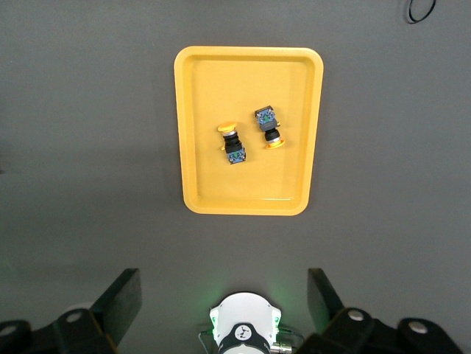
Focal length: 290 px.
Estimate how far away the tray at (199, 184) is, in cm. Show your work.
Actual size ≈ 33.3 cm
Opposite edges: (245, 214), (249, 47)
Size in the image = √((249 - 245)² + (214 - 47)²) = 167 px
Distance from the camera = focal length · actual size / size in the image = 290 · 33.3 / 167 = 57.8 cm
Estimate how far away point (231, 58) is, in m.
0.521
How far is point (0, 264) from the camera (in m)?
0.740
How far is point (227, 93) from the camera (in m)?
0.551
